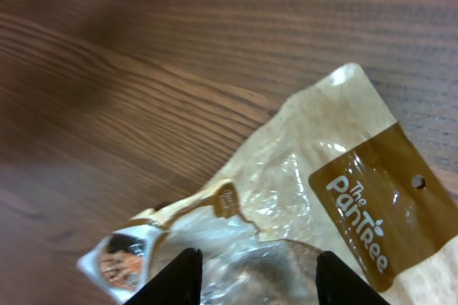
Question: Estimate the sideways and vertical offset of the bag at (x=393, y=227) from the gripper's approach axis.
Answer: Right: 0.074 meters / down: 0.031 meters

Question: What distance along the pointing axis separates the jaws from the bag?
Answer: Roughly 0.060 meters

